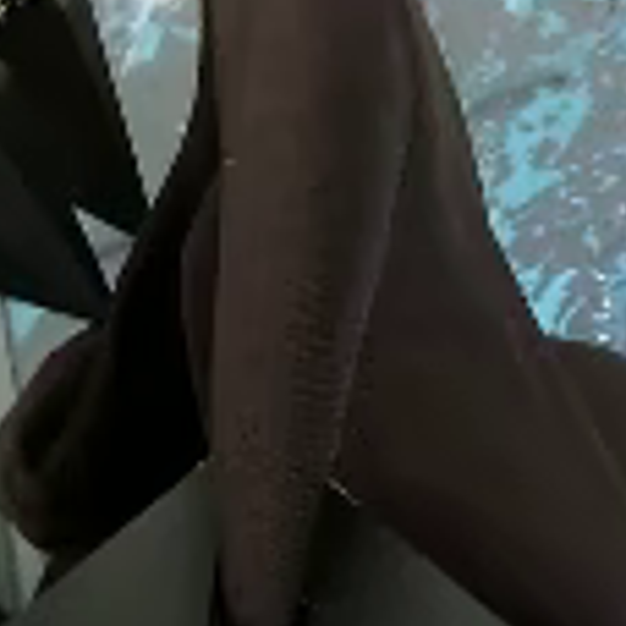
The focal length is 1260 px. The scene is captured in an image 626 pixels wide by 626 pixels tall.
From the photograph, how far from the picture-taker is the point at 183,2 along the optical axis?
84.3 centimetres

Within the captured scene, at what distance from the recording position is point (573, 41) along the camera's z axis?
74.1 centimetres

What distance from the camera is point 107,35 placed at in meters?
0.839

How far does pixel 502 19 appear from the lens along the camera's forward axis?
76.6 centimetres

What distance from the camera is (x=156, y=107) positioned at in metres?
0.781

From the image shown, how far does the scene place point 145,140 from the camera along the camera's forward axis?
76.3 cm

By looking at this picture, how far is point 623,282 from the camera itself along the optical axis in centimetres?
62.4
